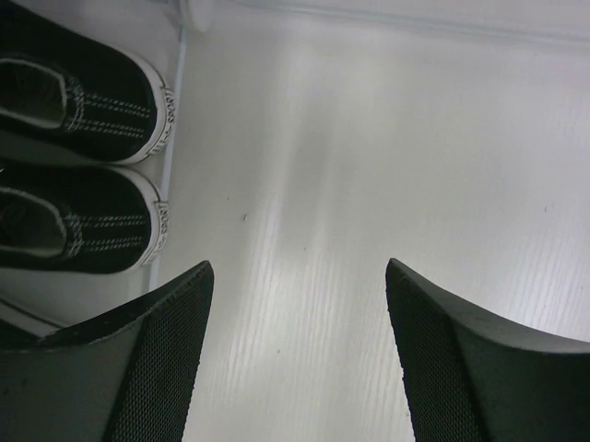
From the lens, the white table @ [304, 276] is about 24 centimeters away.
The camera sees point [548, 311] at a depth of 24 centimeters.
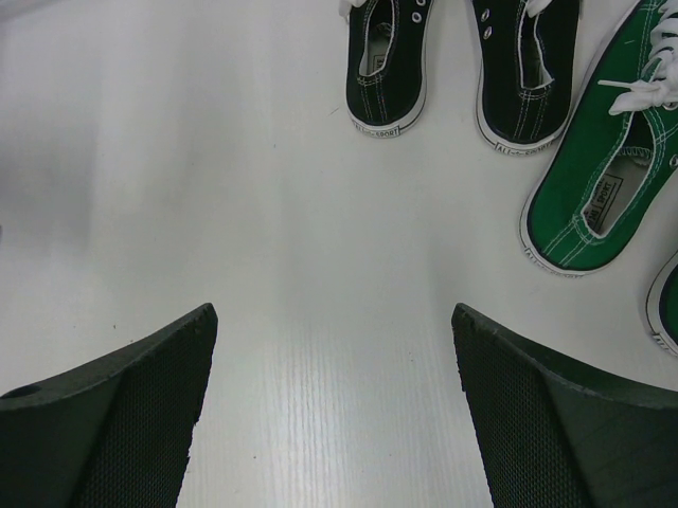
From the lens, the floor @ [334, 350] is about 32 centimeters away.
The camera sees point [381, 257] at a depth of 32 centimeters.
